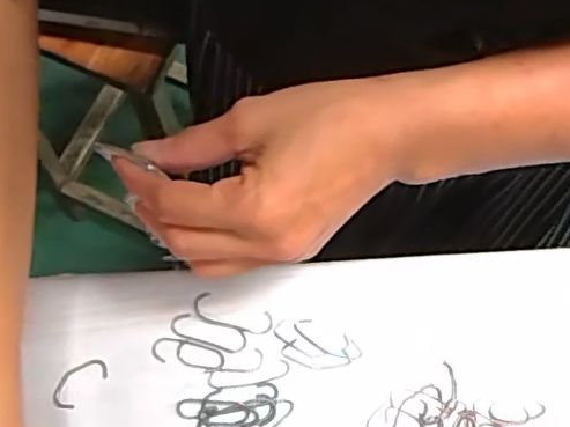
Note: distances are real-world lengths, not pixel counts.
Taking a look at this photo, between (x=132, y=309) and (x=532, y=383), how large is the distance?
241 millimetres

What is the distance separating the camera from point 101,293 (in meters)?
0.397

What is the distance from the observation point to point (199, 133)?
0.982 ft

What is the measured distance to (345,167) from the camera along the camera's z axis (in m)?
0.282

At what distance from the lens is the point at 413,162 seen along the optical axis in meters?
0.296

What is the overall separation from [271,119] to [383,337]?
16.4cm

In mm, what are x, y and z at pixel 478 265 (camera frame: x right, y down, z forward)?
(118, 33, 408)

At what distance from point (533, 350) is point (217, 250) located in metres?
0.215

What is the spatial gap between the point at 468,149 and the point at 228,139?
0.102 m

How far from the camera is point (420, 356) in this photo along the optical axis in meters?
0.386

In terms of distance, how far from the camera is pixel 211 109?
1.510 feet

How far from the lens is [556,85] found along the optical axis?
10.82 inches

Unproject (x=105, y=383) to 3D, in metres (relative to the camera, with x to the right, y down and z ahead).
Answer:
(-0.104, 0.099, 0.377)

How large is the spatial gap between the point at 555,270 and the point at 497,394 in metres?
0.086

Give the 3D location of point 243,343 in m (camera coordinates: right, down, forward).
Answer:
(-0.025, 0.077, 0.388)

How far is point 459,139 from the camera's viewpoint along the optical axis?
0.288 meters

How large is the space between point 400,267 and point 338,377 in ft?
0.254

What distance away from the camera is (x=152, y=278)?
40.2cm
